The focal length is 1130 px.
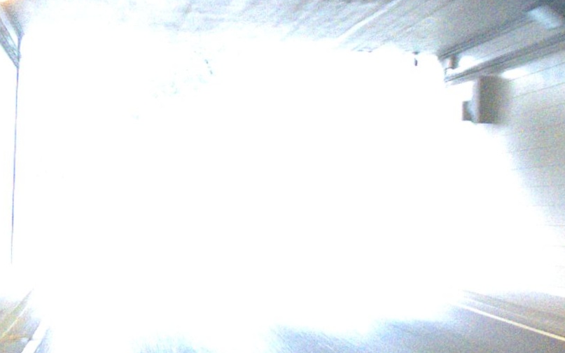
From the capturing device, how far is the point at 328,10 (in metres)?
19.4

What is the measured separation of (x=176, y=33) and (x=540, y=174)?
7665mm

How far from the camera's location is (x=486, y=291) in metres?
18.4

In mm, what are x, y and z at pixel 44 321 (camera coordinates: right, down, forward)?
(-3083, 1783, 14410)

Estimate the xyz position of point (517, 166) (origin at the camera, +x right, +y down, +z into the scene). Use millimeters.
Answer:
(4004, -154, 19859)

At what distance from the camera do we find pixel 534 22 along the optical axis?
60.7 feet

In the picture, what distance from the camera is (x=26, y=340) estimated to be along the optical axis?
12540mm

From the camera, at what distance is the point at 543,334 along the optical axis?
13777 mm

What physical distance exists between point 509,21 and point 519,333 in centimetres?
757

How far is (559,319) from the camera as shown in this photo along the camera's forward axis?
15.2 m

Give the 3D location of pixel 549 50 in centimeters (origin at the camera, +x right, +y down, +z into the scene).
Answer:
(428, -193, 1876)

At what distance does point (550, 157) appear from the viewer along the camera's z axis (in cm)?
1853

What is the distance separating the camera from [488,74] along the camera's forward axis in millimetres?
21596

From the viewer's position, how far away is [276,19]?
803 inches
